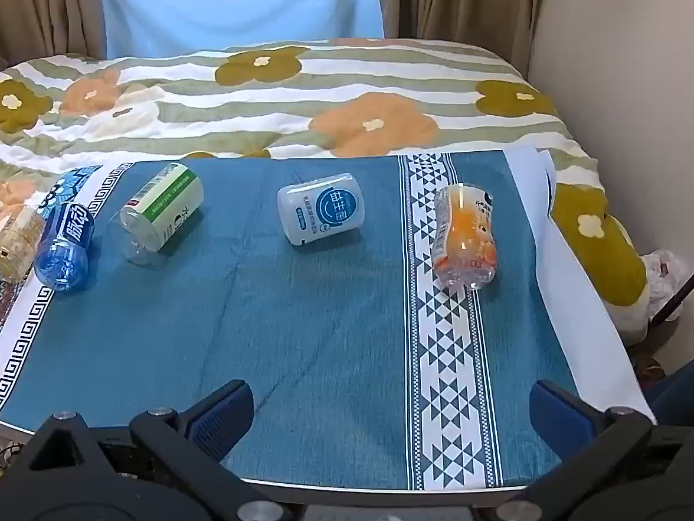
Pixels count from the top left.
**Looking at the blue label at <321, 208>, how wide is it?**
38mm

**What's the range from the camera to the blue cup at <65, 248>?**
378mm

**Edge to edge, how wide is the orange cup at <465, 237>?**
52mm

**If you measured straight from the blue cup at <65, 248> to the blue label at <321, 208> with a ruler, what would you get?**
287mm

